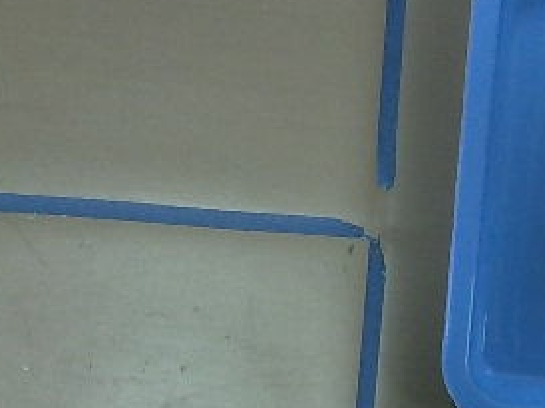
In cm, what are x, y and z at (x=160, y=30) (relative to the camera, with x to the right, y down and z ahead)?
(-5.8, -9.1, 51.5)

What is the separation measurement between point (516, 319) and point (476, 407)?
0.059 meters

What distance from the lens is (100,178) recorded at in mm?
520

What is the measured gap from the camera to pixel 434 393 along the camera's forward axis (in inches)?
19.69

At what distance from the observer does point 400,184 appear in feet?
1.644

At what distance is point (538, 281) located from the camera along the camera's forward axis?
493 mm

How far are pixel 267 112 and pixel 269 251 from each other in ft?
0.247

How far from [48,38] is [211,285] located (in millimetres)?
156

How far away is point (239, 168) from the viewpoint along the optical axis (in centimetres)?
51.1

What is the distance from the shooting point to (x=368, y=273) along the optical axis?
0.504 metres

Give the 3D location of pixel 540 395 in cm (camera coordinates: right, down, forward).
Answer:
(14.4, 10.4, 48.2)

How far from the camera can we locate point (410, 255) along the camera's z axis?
1.643 ft

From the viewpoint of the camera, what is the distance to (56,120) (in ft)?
1.713

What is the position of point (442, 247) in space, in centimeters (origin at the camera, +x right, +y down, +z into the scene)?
(9.3, 2.4, 49.9)

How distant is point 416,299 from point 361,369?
0.050m

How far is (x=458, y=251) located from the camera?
470 mm

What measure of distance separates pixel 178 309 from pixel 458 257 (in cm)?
15.7

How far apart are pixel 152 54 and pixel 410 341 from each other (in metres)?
0.208
